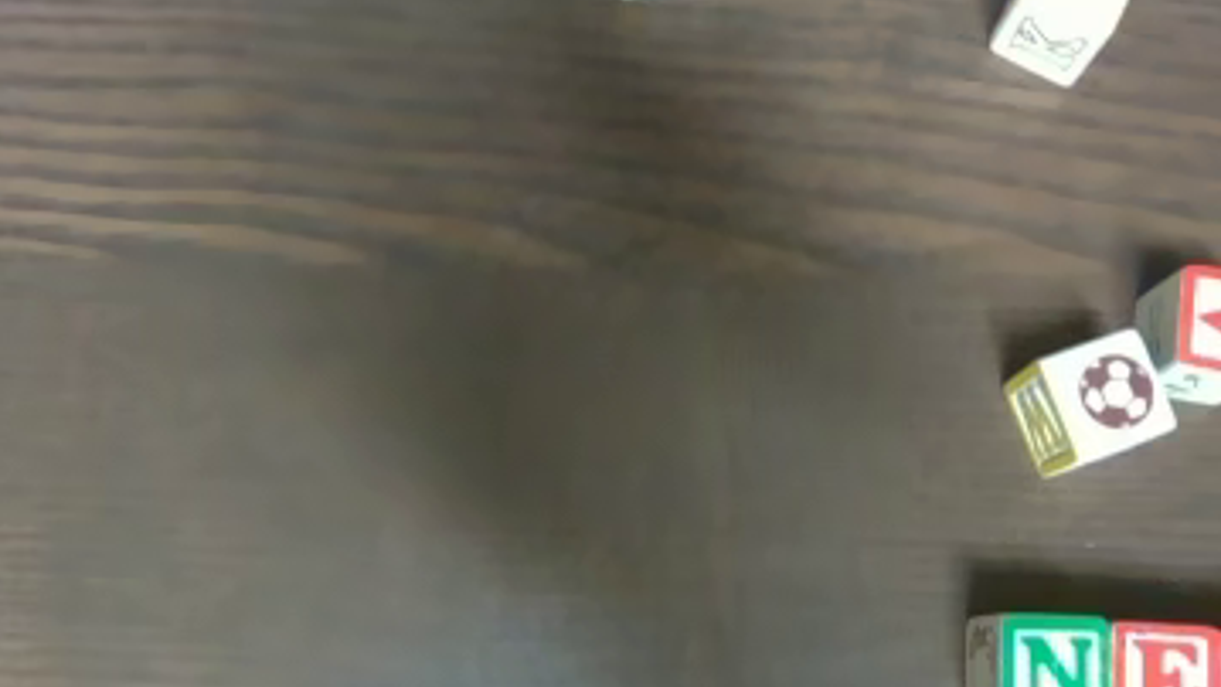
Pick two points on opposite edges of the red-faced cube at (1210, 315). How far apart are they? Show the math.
True size: about 3.8 cm
Opposite edges: (1210, 266), (1210, 403)
Size in the image = 403 - 266 = 137 px
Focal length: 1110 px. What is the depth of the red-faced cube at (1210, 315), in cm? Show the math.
Depth = focal length * true size / size in the image = 1110 * 3.8 / 137 = 30.8 cm
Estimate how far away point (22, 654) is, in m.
0.296
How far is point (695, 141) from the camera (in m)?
0.335
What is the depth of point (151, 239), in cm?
31.8
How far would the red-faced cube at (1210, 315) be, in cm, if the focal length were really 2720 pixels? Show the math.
Depth = focal length * true size / size in the image = 2720 * 3.8 / 137 = 75.4 cm
